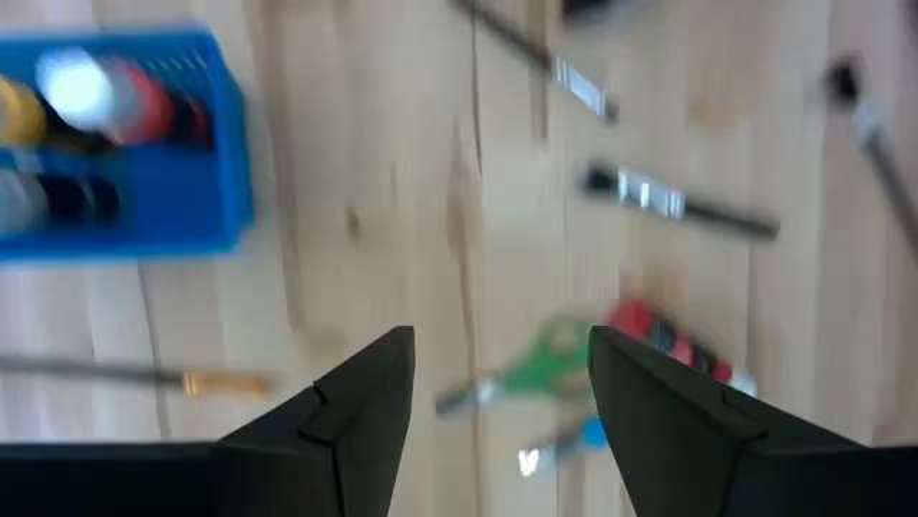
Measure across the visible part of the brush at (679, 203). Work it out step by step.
True size ≈ 13.4 cm
Edges: (585, 175), (777, 233)
Size in the image = √((777 - 585)² + (233 - 175)²) = 201 px
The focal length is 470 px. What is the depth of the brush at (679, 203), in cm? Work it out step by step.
Depth = focal length · true size / size in the image = 470 · 13.4 / 201 = 31.3 cm
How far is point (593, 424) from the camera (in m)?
0.310
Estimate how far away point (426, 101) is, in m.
0.290
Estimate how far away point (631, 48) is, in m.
0.287
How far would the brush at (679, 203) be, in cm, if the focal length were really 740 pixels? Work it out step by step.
Depth = focal length · true size / size in the image = 740 · 13.4 / 201 = 49.3 cm
